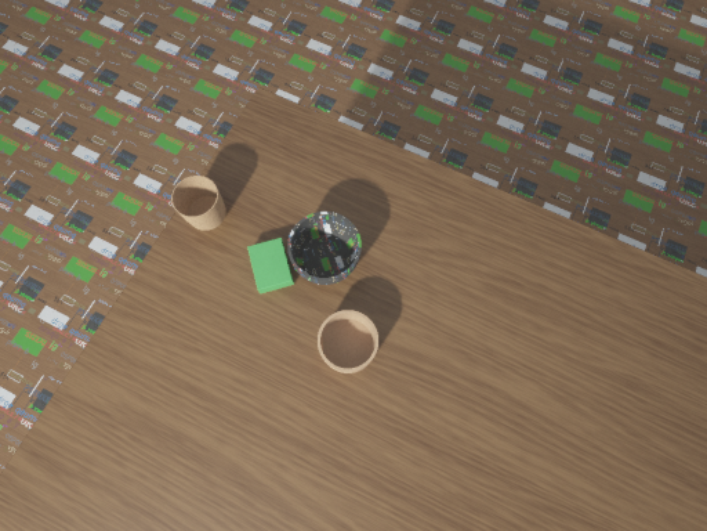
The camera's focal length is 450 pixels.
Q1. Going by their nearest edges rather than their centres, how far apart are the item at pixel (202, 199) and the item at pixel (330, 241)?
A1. 12.0 centimeters.

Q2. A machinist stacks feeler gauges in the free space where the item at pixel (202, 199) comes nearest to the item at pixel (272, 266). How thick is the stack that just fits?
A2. 6.6 centimeters.

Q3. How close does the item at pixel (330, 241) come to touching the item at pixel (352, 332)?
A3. 4.4 centimeters.

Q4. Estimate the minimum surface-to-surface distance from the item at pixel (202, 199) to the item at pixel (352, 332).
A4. 23.3 centimeters.

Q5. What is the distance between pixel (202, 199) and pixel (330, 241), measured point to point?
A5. 22.0 centimeters.

